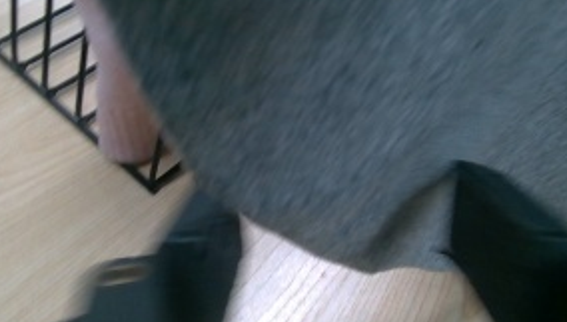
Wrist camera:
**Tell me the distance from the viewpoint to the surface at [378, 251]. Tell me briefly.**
The surface at [378, 251] appears at a camera distance of 12 centimetres.

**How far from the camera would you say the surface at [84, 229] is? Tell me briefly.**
In camera coordinates, the surface at [84, 229] has a depth of 22 centimetres.

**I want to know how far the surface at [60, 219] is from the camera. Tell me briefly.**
From the lens, the surface at [60, 219] is about 22 centimetres away.

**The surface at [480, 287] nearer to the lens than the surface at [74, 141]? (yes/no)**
yes

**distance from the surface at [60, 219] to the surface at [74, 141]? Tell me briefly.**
The surface at [60, 219] and the surface at [74, 141] sit about 5 centimetres from each other.

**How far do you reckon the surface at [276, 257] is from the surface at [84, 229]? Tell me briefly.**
The 3D distance between the surface at [276, 257] and the surface at [84, 229] comes to 10 centimetres.

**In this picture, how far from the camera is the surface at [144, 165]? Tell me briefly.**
The camera is separated from the surface at [144, 165] by 24 centimetres.

